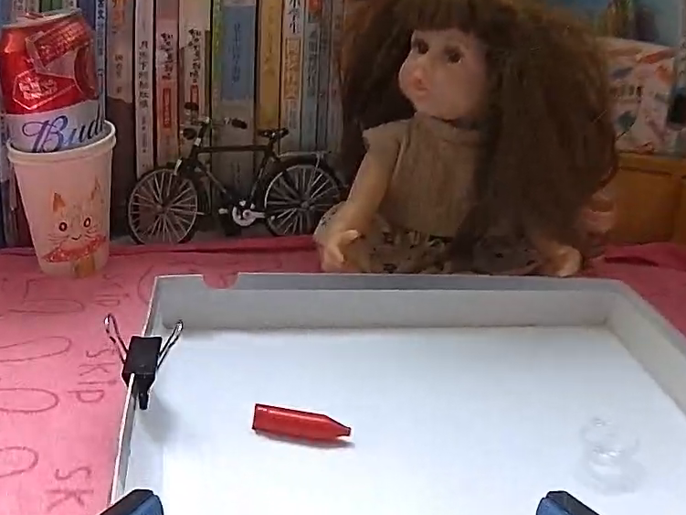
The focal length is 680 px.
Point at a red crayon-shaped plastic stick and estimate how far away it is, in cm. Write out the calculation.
Pixel: (274, 421)
Endpoints: (253, 417), (350, 433)
Apparent size = sqrt((350 - 253)^2 + (433 - 417)^2) = 98 px
Physical size ≈ 4.6 cm
Depth = focal length * physical size / apparent size = 680 * 4.6 / 98 = 31.9 cm
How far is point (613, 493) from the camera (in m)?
0.301
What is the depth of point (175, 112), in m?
0.506
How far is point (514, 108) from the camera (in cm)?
40.6
